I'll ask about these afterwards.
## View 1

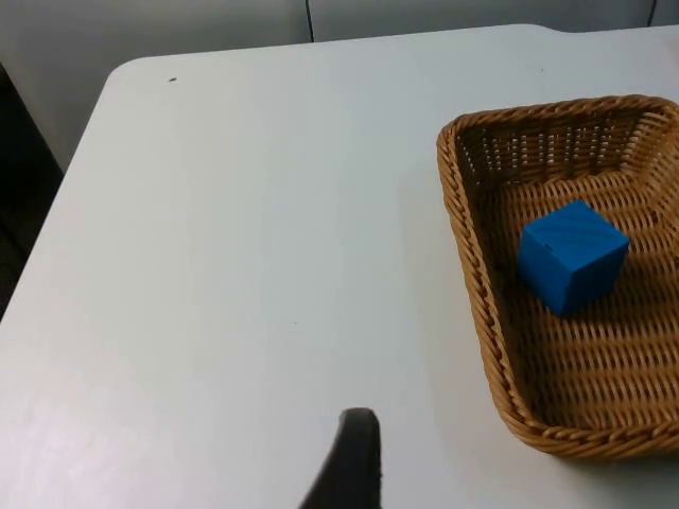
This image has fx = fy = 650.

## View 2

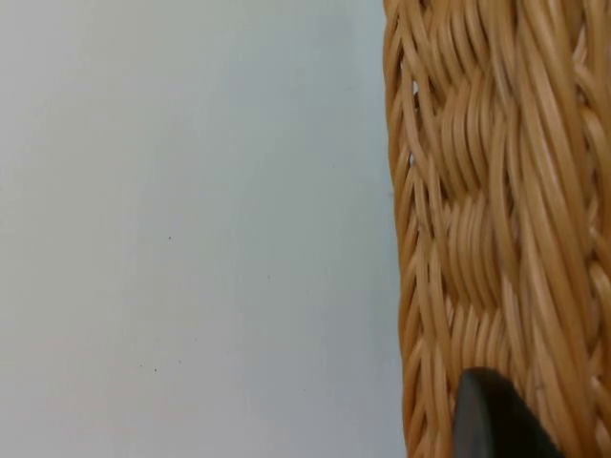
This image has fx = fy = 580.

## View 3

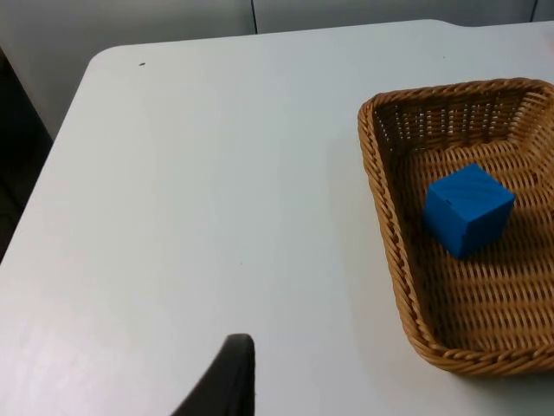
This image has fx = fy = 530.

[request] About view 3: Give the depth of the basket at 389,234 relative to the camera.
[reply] 424 mm
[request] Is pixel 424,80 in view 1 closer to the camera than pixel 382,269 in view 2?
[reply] nope
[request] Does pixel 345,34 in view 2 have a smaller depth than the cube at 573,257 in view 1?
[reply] yep
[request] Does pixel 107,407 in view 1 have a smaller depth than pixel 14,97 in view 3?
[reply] yep
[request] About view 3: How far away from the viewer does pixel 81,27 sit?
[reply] 857 mm
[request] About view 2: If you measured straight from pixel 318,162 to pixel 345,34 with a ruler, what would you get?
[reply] 90 mm
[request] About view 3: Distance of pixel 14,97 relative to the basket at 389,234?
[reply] 2021 mm
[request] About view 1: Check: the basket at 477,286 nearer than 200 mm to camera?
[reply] nope
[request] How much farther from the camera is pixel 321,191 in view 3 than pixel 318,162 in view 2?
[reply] 217 mm
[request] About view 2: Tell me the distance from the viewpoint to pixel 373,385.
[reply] 322 mm
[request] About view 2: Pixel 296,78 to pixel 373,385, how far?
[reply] 179 mm
